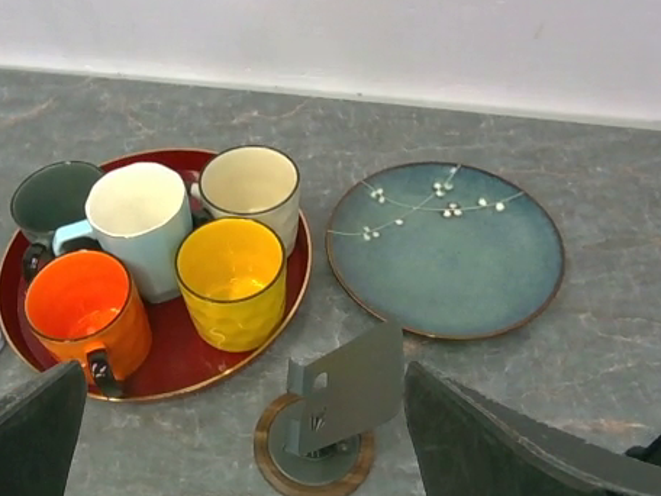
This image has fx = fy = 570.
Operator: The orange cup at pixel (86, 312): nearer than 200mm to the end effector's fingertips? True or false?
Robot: False.
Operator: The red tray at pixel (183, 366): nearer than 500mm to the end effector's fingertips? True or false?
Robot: True.
